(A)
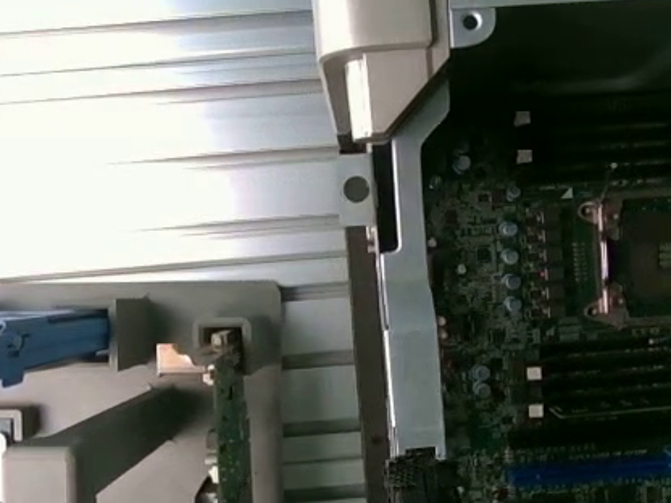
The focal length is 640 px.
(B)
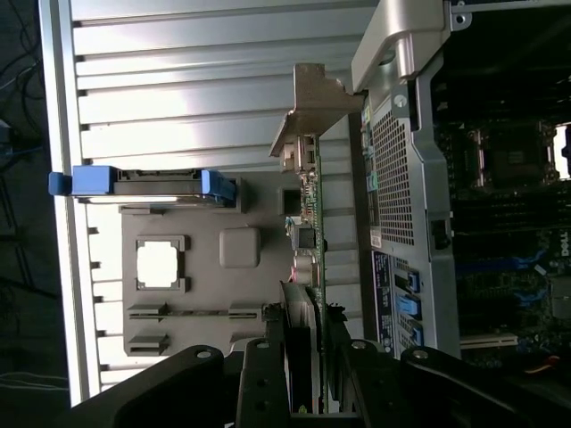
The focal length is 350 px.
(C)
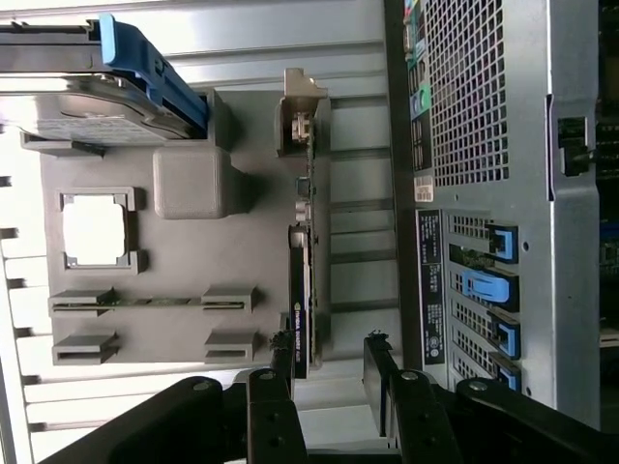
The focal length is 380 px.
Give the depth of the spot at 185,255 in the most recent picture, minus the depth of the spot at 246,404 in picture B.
21.4 cm
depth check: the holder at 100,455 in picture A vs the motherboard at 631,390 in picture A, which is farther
the motherboard
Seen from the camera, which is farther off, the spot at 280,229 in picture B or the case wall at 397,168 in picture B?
the spot at 280,229 in picture B
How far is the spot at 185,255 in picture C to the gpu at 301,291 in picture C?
around 11.6 cm
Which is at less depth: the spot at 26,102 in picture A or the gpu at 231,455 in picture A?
the gpu at 231,455 in picture A
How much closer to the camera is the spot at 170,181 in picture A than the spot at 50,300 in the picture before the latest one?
85.6 cm
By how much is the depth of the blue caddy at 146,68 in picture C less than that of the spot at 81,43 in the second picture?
26.1 cm
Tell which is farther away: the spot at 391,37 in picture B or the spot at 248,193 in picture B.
the spot at 248,193 in picture B
